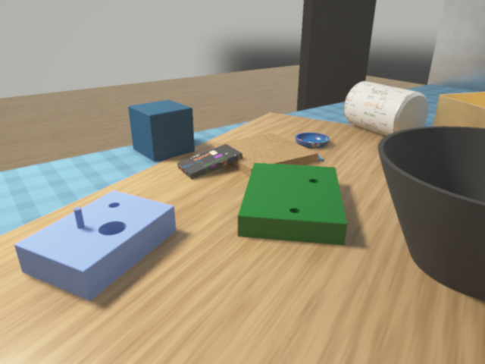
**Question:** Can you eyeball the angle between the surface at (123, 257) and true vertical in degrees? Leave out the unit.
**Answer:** 0

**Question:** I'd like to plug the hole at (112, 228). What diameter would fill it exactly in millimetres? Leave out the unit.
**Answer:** 22

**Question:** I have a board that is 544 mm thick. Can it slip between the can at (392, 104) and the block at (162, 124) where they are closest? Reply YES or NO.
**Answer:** NO

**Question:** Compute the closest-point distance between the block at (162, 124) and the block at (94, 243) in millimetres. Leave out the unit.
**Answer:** 135

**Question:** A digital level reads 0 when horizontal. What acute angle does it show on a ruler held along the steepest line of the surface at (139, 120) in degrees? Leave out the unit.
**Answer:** 90

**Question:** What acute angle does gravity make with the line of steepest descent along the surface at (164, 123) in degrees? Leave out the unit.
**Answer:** 0

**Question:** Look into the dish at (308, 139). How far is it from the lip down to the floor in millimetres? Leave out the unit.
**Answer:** 8

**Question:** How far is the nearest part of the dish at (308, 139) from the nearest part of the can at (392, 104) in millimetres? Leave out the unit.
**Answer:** 78

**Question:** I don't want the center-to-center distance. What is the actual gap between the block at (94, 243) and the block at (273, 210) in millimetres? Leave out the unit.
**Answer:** 57

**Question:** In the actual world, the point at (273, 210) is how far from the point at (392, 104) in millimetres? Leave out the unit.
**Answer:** 321

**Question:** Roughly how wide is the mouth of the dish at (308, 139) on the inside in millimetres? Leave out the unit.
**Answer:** 45

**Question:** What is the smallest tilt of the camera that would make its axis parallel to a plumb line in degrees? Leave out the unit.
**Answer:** 65

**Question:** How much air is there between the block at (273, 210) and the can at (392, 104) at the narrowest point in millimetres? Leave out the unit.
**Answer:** 181

